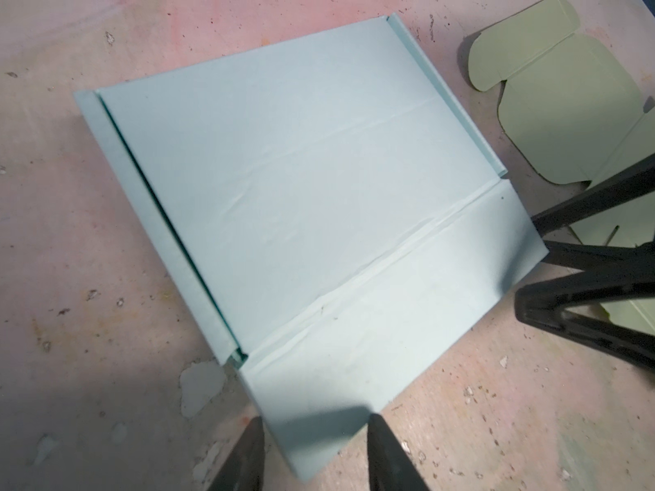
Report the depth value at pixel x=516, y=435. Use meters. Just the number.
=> 0.148
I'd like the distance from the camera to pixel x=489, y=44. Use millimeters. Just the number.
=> 251
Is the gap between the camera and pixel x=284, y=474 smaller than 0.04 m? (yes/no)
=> no
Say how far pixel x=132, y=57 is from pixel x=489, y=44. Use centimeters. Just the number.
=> 26.7
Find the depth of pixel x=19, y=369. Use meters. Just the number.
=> 0.095
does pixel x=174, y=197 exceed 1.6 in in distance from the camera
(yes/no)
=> yes
